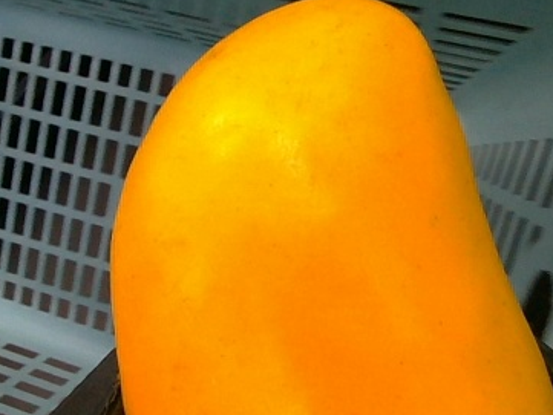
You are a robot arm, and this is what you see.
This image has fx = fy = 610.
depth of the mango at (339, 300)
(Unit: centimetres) approx. 6.7 centimetres
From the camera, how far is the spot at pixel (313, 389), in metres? approx. 0.066 metres
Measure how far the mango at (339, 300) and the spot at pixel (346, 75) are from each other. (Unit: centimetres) approx. 2.7 centimetres
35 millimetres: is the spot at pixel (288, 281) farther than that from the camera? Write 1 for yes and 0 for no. 1
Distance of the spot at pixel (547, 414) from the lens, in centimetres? approx. 7.2 centimetres
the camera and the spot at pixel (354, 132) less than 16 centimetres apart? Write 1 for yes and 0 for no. 1
